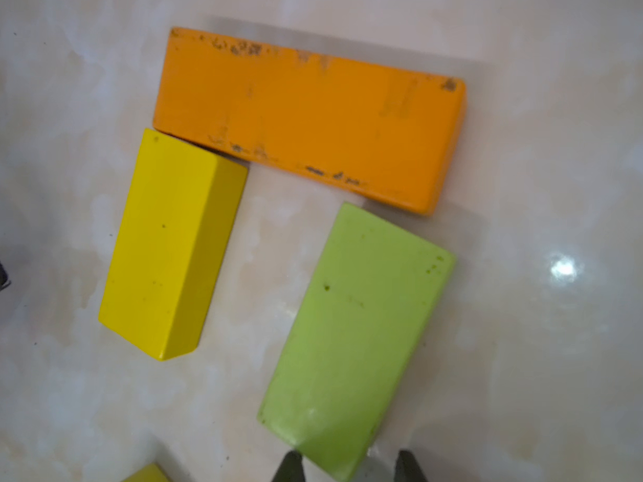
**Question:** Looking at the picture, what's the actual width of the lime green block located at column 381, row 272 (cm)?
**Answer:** It's about 3.0 centimetres across.

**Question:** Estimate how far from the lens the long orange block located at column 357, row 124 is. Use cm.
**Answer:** It's 8.5 centimetres away.

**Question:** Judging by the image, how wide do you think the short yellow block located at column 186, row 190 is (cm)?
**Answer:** Around 3.2 centimetres across.

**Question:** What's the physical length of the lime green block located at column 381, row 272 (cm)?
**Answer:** About 5.9 centimetres, I think.

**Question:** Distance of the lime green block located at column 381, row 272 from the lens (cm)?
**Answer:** Somewhere near 8.3 centimetres.

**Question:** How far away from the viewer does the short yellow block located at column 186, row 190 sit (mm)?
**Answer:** That's 101 millimetres.

